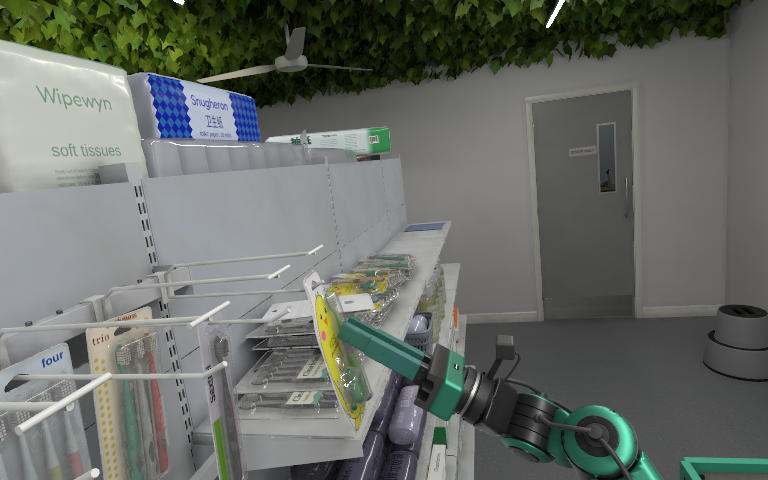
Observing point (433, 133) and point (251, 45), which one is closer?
point (251, 45)

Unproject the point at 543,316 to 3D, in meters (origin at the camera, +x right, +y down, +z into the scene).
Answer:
(1.507, 0.723, 4.145)

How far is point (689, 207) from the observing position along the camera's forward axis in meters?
3.712

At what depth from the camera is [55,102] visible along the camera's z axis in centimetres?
62.9

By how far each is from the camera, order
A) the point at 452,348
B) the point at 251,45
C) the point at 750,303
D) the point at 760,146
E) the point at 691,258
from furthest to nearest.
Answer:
the point at 691,258 → the point at 750,303 → the point at 760,146 → the point at 251,45 → the point at 452,348

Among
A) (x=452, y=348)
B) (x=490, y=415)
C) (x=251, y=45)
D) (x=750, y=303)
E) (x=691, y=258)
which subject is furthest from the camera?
(x=691, y=258)

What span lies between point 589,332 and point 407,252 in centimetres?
245.6

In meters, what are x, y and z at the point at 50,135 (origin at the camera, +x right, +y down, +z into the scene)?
(-0.469, -0.147, 0.617)

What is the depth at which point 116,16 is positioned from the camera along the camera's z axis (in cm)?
212.1

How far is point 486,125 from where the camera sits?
3.919m

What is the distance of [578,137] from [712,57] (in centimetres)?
112.3

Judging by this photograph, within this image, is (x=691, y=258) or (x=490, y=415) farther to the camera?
(x=691, y=258)

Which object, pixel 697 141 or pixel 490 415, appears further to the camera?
pixel 697 141

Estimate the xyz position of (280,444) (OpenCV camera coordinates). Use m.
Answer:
(-0.172, 0.339, 0.727)

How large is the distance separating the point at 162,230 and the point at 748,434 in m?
3.001

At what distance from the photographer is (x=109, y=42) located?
252.6cm

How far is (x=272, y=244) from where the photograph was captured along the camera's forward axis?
1.105 metres

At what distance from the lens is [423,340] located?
59.25 inches

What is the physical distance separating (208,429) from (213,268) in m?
0.292

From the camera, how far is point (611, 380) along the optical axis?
3004mm

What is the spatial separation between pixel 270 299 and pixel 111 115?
52.5cm

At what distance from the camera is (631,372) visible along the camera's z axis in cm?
307.4

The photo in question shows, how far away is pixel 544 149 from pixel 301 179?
3.099 meters
